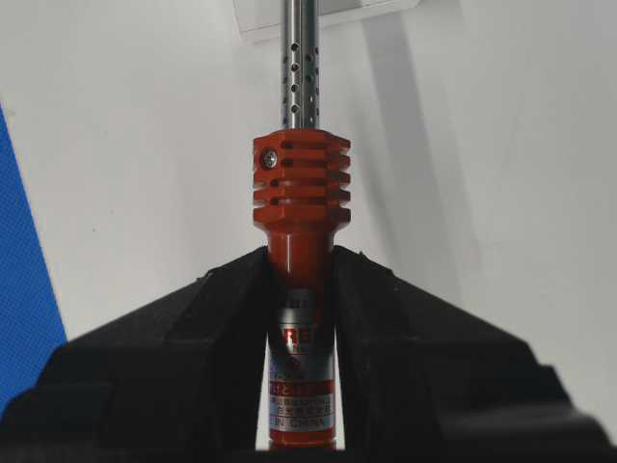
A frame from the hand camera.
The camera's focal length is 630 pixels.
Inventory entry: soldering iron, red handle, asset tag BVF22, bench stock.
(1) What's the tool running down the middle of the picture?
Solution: A soldering iron
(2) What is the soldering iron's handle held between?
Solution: Two black gripper fingers
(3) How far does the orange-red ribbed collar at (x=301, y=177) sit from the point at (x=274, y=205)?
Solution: 1.0 cm
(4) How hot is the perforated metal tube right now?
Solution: I can't tell its temperature from a photo.
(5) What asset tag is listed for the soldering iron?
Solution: The listed asset tag is BVF22.
